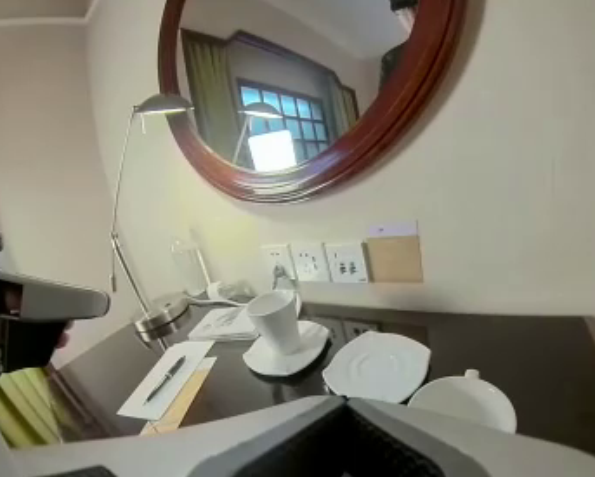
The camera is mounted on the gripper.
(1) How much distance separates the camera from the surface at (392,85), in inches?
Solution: 14.1
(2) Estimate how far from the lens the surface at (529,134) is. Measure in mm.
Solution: 271
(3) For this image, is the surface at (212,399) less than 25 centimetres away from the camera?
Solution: no
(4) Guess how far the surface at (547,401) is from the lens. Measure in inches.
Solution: 7.0
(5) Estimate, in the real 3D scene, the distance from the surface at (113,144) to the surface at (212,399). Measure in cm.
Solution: 121.7
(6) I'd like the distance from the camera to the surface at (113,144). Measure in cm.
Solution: 109.1
